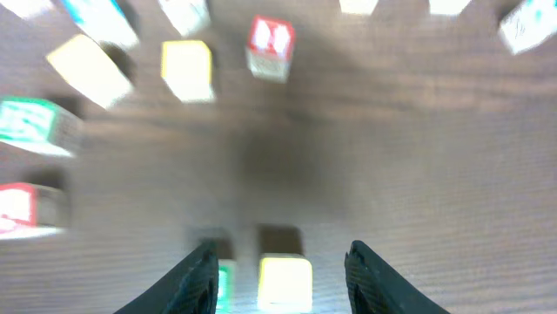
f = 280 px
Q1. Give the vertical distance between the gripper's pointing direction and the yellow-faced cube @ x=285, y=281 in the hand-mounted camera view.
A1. Down by 7.2 cm

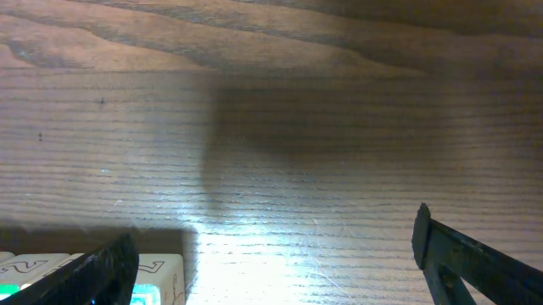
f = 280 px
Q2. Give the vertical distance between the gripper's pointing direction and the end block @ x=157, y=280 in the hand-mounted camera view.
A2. Down by 3.2 cm

